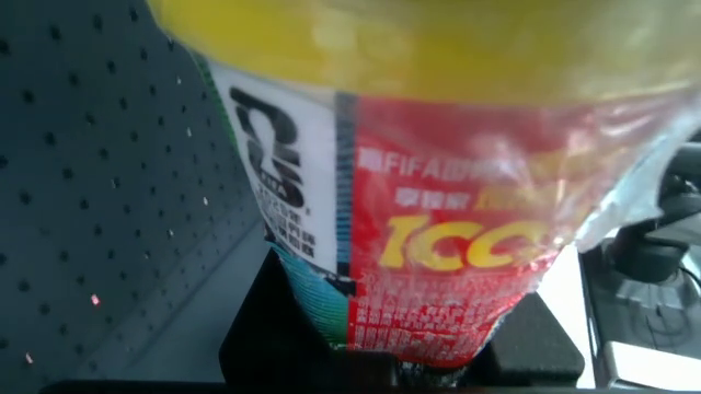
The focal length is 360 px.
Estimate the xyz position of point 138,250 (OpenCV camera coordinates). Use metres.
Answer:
(-0.157, 0.039, 0.272)

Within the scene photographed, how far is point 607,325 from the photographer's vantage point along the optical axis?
1.665ft

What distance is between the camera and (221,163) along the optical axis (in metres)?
0.354

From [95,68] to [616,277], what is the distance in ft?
2.238

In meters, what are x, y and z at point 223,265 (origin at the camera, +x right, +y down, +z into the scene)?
(-0.136, 0.073, 0.398)

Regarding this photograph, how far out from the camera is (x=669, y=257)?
0.509m

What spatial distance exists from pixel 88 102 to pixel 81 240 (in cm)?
8.4

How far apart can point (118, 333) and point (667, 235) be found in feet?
2.140

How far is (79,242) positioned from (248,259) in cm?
19.8

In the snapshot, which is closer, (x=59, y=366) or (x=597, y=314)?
(x=59, y=366)

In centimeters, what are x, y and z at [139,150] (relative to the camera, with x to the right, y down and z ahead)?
(-14.3, -3.3, 25.0)

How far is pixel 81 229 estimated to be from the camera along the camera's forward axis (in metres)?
0.222

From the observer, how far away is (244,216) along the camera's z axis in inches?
16.68

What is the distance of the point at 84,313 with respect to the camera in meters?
0.240

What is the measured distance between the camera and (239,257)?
16.10 inches

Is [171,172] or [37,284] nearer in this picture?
[37,284]

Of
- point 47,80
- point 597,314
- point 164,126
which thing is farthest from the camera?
point 597,314

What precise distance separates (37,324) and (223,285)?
0.579 ft

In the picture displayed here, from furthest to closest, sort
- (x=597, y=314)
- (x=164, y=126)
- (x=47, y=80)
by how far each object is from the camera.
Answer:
1. (x=597, y=314)
2. (x=164, y=126)
3. (x=47, y=80)

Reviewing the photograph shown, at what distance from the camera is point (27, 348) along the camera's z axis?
0.209 metres

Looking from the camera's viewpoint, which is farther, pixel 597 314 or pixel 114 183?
pixel 597 314

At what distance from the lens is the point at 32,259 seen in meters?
0.199

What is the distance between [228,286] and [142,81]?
0.219 meters
